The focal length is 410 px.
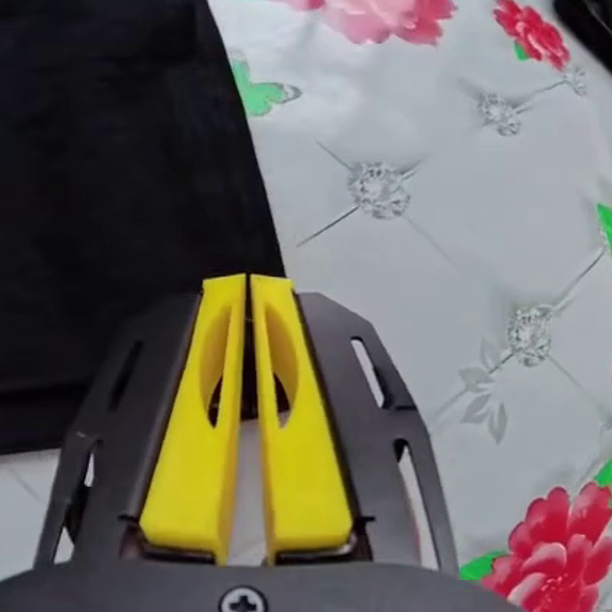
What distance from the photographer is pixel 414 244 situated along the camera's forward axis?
226 millimetres

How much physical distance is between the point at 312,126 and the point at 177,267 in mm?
114

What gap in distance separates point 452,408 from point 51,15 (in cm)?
34.4

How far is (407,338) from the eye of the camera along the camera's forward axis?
0.708 ft

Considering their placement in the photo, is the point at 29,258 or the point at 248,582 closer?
the point at 248,582

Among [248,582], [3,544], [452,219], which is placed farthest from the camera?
[452,219]

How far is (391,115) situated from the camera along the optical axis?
0.776 ft

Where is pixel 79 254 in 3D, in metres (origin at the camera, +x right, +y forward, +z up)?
(-0.108, 0.174, 0.025)

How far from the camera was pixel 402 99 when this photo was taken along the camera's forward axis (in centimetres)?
24.1

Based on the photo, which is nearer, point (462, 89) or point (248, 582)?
point (248, 582)

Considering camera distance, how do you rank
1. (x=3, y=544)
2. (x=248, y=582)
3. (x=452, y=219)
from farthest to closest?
1. (x=452, y=219)
2. (x=3, y=544)
3. (x=248, y=582)

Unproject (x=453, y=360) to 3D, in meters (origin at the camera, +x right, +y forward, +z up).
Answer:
(0.082, 0.221, -0.030)

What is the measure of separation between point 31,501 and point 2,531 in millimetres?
26

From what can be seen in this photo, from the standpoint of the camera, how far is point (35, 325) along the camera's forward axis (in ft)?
0.54

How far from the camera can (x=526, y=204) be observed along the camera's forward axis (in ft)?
0.82

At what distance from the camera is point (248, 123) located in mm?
214

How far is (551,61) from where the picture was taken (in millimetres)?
291

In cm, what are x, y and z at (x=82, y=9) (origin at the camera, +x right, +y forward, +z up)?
(-13.5, 19.2, 19.2)

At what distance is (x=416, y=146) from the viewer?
0.24m

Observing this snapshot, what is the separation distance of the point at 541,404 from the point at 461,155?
16.1 centimetres

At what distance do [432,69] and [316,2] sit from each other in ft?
0.30

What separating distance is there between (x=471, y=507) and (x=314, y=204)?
0.629 ft

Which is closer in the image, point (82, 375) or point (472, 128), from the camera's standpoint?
point (82, 375)
